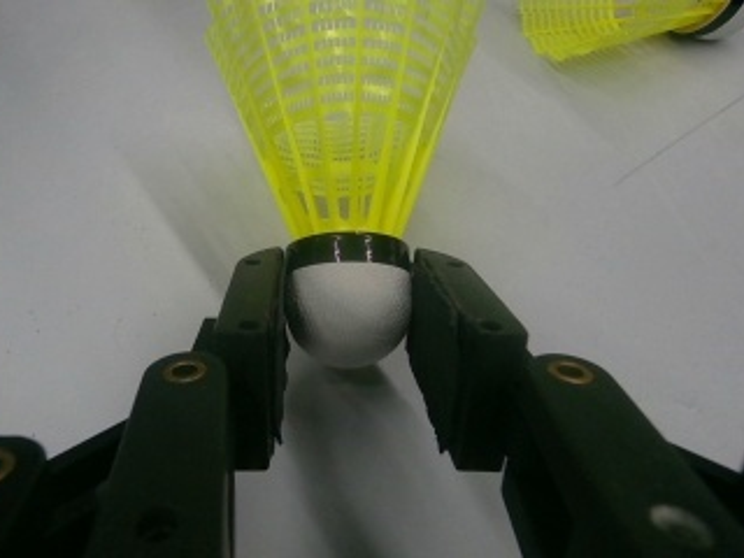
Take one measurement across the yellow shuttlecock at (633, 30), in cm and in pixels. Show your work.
Actual size ~ 7.7 cm
Edges: (524, 30), (738, 30)
Size in pixels = 738 - 524 = 214 px
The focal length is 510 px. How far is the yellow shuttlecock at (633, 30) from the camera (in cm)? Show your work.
Distance = focal length * actual size / size in pixels = 510 * 7.7 / 214 = 18.4 cm
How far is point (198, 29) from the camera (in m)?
0.19
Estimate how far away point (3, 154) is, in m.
0.15
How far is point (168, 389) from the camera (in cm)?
6.6
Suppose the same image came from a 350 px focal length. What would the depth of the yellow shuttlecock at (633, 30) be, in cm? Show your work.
Distance = focal length * actual size / size in pixels = 350 * 7.7 / 214 = 12.6 cm
